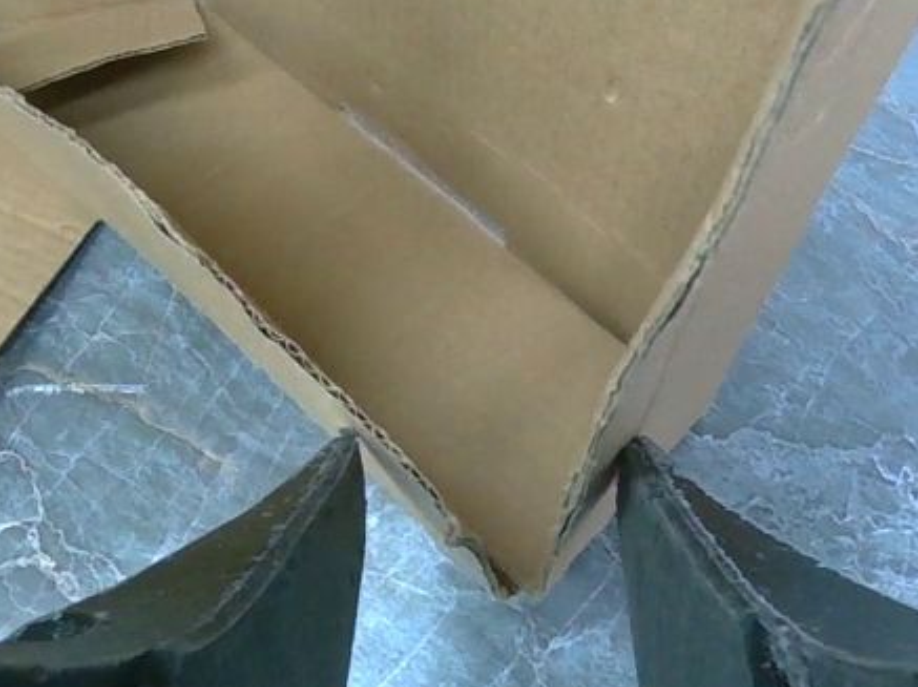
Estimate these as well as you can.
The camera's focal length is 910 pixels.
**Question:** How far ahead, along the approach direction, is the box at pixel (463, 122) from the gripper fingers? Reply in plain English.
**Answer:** For the fingertips to be even with the box at pixel (463, 122), the arm must advance 3 in.

